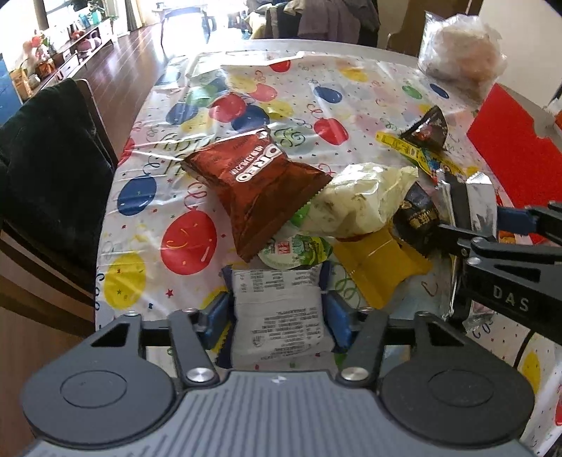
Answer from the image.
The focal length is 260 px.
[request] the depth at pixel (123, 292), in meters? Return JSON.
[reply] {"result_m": 0.165}
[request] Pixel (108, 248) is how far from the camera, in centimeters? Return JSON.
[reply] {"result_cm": 18.3}
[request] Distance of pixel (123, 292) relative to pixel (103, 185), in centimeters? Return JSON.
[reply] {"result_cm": 41.0}
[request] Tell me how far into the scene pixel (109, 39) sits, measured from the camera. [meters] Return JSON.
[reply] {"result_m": 2.436}
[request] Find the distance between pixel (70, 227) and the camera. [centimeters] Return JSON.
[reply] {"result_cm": 36.7}
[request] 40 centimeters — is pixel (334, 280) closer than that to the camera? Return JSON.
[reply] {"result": true}
